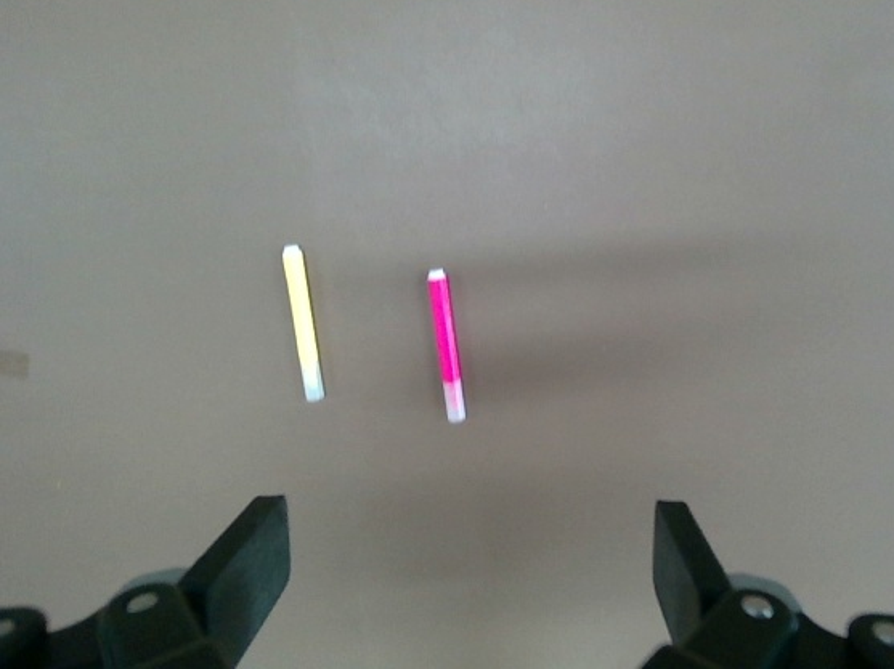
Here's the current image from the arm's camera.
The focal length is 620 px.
State whether the magenta pen at 450,344 lies to the right or left of the yellow pen at 302,323 as seen in the image.

Right

Will the fingertips go beyond the yellow pen at 302,323 if the gripper is pushed forward 20 inches? Answer yes or no.

Yes

Quick check: if the gripper pushes 6 inches straight ahead, do the fingertips go beyond the magenta pen at 450,344? Answer yes or no.

No

